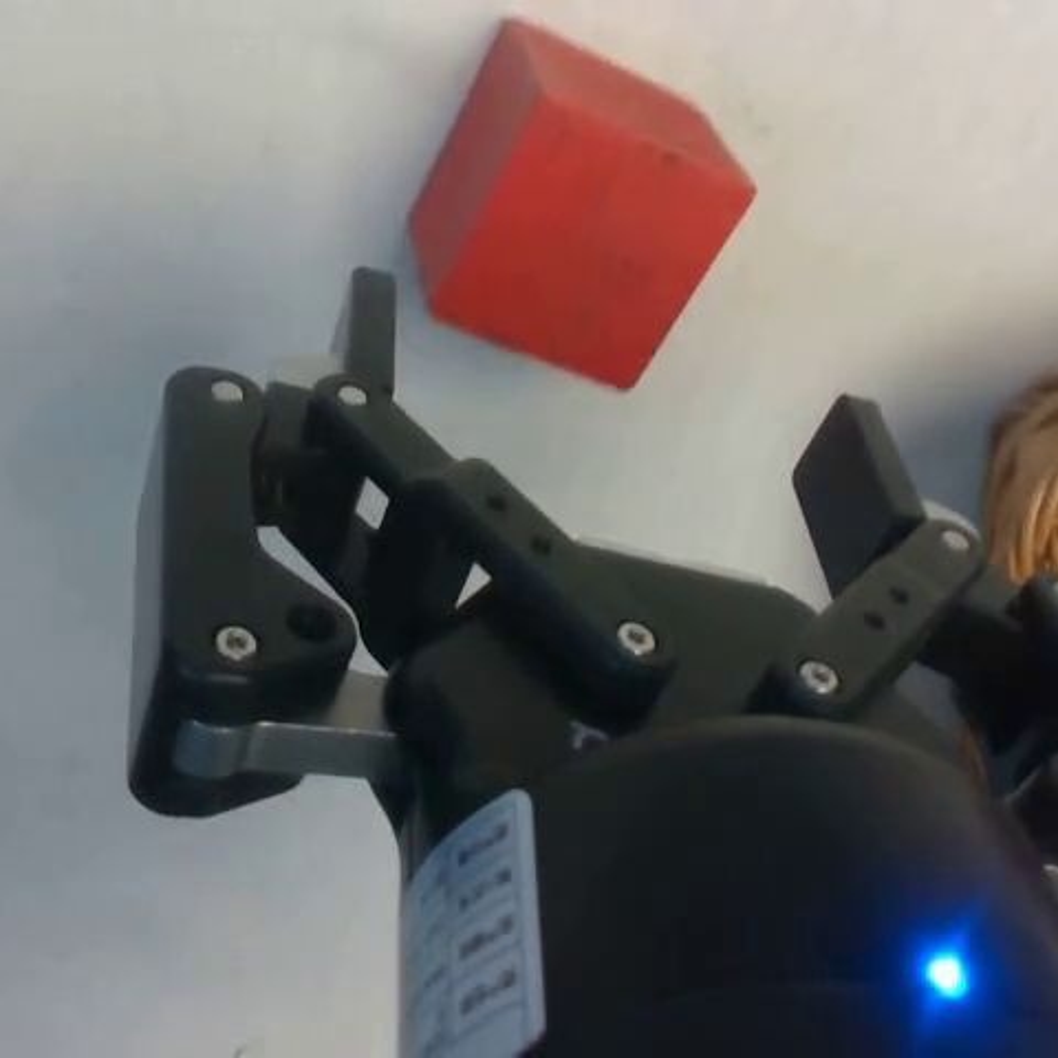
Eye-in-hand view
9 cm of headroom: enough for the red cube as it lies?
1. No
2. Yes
2. Yes
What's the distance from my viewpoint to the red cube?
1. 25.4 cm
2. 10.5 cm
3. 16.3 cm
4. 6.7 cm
1. 25.4 cm
